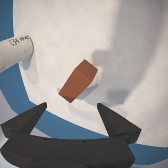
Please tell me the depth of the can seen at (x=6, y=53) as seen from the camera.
Maybe 12.4 centimeters.

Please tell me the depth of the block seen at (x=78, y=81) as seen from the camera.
Maybe 14.2 centimeters.

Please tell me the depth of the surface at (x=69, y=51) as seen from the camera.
Maybe 17.1 centimeters.

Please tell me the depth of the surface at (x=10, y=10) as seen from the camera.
Maybe 85.3 centimeters.

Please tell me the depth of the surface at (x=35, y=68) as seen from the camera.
Maybe 23.0 centimeters.

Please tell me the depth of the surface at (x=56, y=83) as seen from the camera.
Maybe 23.3 centimeters.

